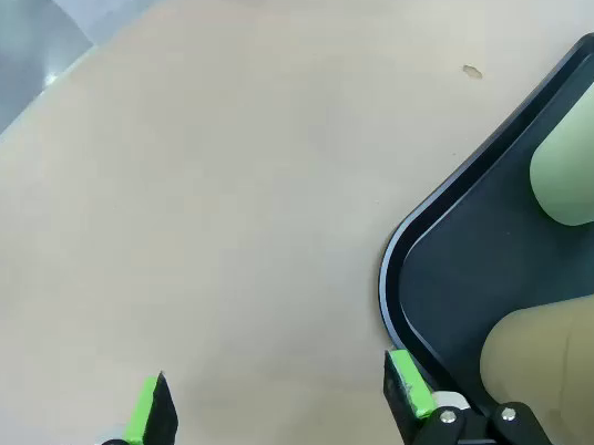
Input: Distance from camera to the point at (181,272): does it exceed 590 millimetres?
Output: No.
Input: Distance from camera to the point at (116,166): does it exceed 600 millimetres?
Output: No.
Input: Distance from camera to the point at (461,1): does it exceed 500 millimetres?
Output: No.
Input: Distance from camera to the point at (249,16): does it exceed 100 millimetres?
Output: Yes.
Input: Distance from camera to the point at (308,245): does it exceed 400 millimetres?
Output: No.
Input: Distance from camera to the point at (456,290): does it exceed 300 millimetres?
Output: No.
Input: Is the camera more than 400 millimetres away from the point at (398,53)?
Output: No.
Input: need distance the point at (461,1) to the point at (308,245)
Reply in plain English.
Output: 234 millimetres or so.
